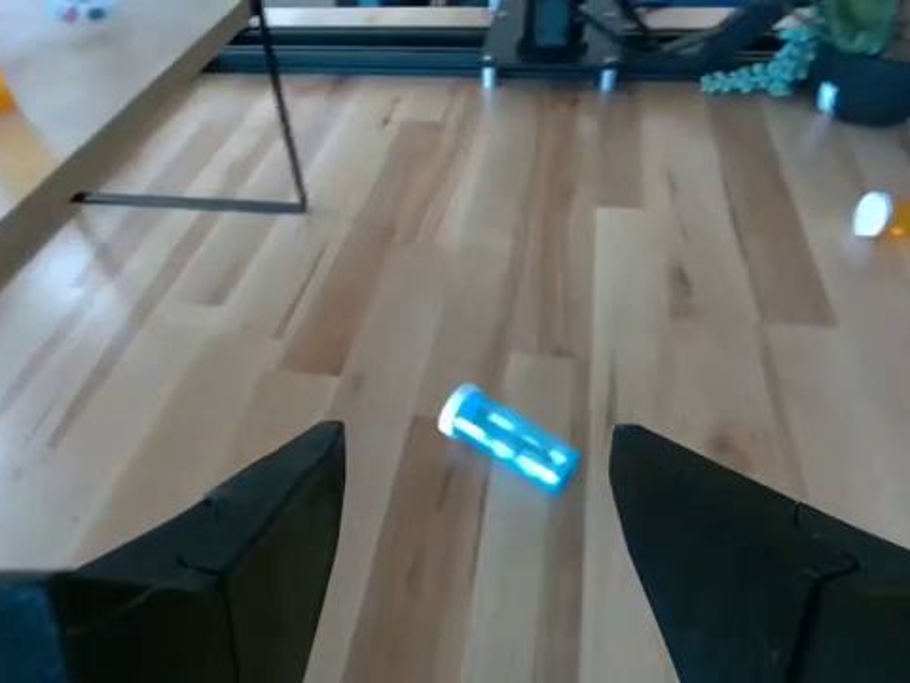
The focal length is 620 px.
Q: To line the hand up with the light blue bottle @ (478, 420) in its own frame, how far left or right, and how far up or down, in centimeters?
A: Right 1.0 centimeters; down 7.5 centimeters.
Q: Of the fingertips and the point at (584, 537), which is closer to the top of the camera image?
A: The fingertips.
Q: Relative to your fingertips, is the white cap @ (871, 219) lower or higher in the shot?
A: Higher.
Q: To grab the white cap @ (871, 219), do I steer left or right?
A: Right.
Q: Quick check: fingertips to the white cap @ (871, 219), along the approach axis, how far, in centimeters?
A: 29.1 centimeters.
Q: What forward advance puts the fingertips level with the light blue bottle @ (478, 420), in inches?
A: 6.4 inches.
